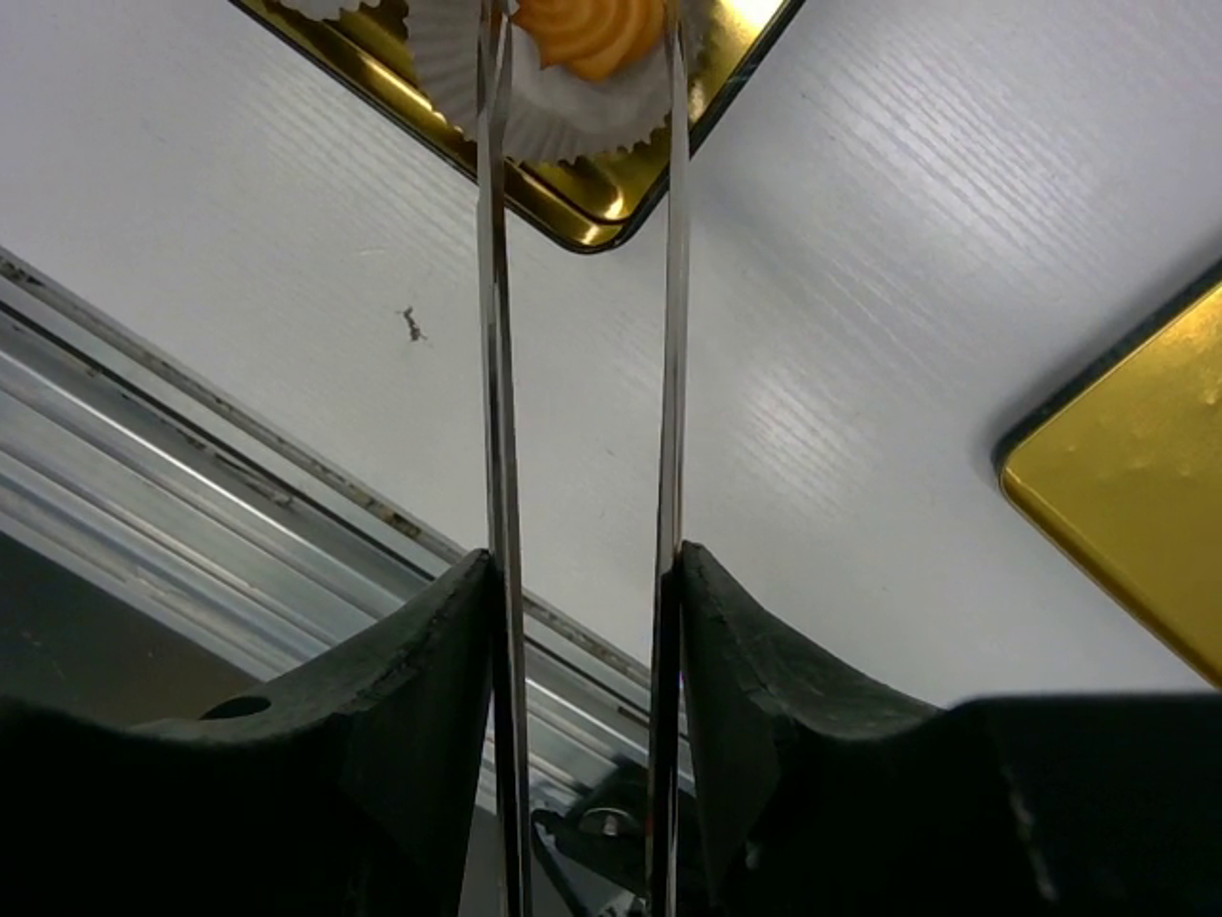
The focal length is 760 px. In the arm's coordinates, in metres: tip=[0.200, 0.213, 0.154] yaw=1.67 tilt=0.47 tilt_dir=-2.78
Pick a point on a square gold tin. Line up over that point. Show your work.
Square gold tin: pixel (592, 201)
Where the gripper would land: (647, 372)
Gap right in the picture ≈ -0.012 m
Gap up in the picture ≈ 0.059 m
Picture right, in the arm's axes = (cos(yaw), sin(yaw)) = (cos(1.67), sin(1.67)) = (-0.099, 0.995)
Picture up, in the arm's axes = (-sin(yaw), cos(yaw)) = (-0.995, -0.099)
Move = gap right * picture right + gap up * picture up = -0.012 * (-0.099, 0.995) + 0.059 * (-0.995, -0.099) = (-0.058, -0.018) m
Goal = tip + move = (0.200, 0.213) + (-0.058, -0.018) = (0.142, 0.195) m
Distance to move = sqrt((-0.058)^2 + (-0.018)^2) = 0.061 m
Lined up to begin with (within 0.02 m)? 0.061 >= 0.02, so no
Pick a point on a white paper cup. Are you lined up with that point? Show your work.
White paper cup: pixel (566, 119)
Where the gripper would land: (647, 372)
Gap right in the picture ≈ -0.020 m
Gap up in the picture ≈ 0.080 m
Picture right, in the arm's axes = (cos(yaw), sin(yaw)) = (cos(1.67), sin(1.67)) = (-0.099, 0.995)
Picture up, in the arm's axes = (-sin(yaw), cos(yaw)) = (-0.995, -0.099)
Move = gap right * picture right + gap up * picture up = -0.020 * (-0.099, 0.995) + 0.080 * (-0.995, -0.099) = (-0.078, -0.028) m
Goal = tip + move = (0.200, 0.213) + (-0.078, -0.028) = (0.122, 0.185) m
Distance to move = sqrt((-0.078)^2 + (-0.028)^2) = 0.083 m
Lined up (within 0.02 m)? 0.083 >= 0.02, so no
